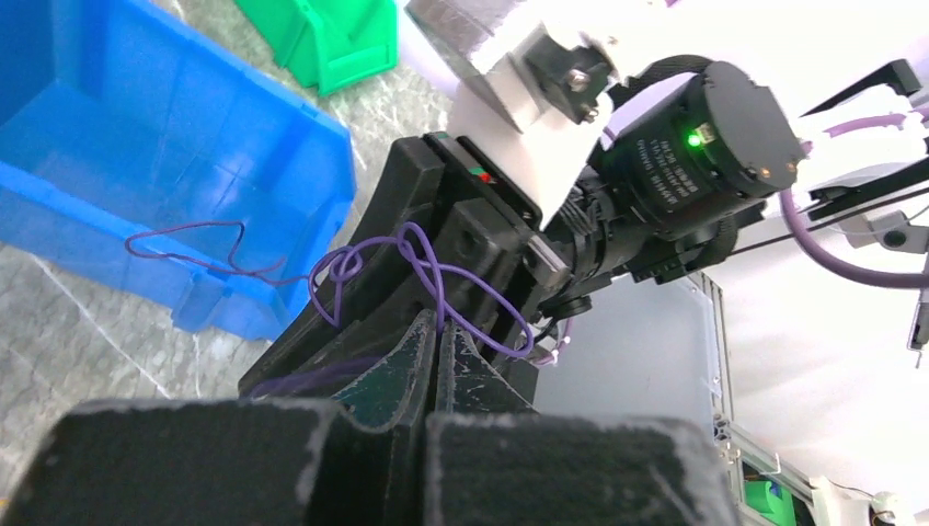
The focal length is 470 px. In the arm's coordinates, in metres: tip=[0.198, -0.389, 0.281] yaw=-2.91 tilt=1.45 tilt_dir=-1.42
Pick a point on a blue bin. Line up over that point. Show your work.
Blue bin: pixel (156, 139)
Spot straight below the gripper: (235, 442)
Gap right in the picture ≈ -0.117 m
Gap up in the picture ≈ 0.213 m
Picture right, in the arm's axes = (cos(yaw), sin(yaw)) = (cos(-2.91), sin(-2.91)) = (-0.973, -0.230)
Picture up, in the arm's axes = (-sin(yaw), cos(yaw)) = (0.230, -0.973)
Move = gap right × picture right + gap up × picture up = -0.117 × (-0.973, -0.230) + 0.213 × (0.230, -0.973) = (0.163, -0.180) m
Goal = tip + move = (0.198, -0.389) + (0.163, -0.180) = (0.361, -0.569) m
Distance to move = √(0.163² + (-0.180)²) = 0.243 m
Lined up before the move (within 0.02 m)? 0.243 ≥ 0.02, so no
